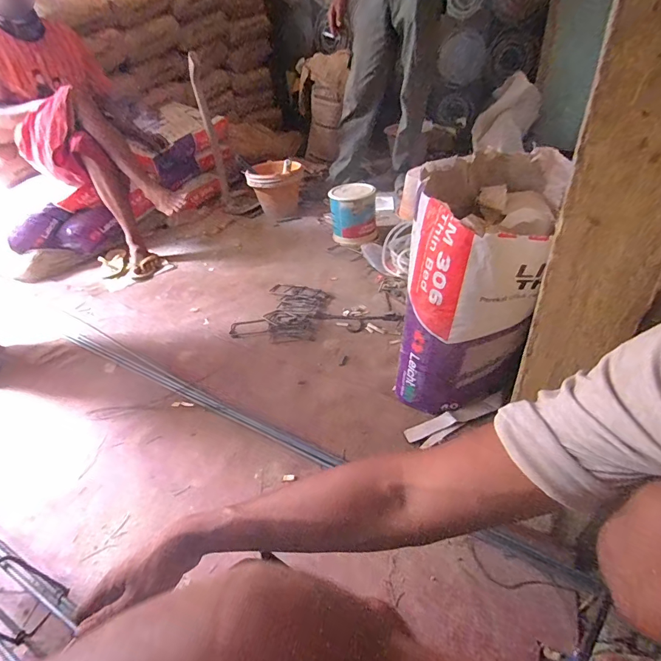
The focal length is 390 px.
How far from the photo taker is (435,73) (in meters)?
2.17

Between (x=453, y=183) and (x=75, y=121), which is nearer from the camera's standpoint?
(x=453, y=183)

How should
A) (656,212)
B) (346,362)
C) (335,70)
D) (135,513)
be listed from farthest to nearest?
(335,70), (346,362), (135,513), (656,212)

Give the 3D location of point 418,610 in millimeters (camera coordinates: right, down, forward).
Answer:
(126, 403, 554)

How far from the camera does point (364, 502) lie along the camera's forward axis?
34.5cm

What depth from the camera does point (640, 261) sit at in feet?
1.01

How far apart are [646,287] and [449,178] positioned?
19.49 inches

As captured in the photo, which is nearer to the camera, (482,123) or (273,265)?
(273,265)

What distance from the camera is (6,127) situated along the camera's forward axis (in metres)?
1.60

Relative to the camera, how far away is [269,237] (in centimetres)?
181.1

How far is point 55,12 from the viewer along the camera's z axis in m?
1.73

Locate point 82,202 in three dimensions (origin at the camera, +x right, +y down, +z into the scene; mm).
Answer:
(-1041, -538, 1621)

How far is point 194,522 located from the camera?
409 millimetres

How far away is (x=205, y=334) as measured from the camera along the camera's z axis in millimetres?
1153

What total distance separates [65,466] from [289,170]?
1.46 meters

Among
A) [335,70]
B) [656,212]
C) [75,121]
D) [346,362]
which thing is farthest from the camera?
[335,70]

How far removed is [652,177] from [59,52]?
2218 millimetres

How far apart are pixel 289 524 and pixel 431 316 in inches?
16.32

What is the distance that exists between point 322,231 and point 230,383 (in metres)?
1.01

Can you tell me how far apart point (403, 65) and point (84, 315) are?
1788 mm

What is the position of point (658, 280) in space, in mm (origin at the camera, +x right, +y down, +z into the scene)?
(265, -41, 312)

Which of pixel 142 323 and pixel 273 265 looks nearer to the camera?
pixel 142 323

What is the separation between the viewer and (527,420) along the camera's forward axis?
10.83 inches
